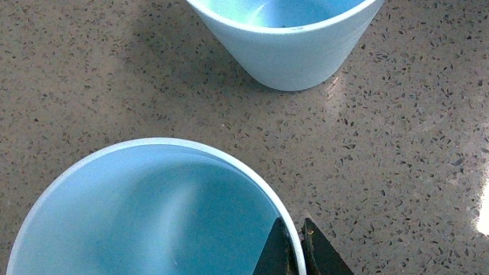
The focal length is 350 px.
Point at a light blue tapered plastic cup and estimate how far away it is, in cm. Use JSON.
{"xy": [137, 250], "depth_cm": 14.4}
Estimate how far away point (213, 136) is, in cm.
18.0
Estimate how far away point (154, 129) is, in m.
0.184
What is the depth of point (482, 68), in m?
0.170
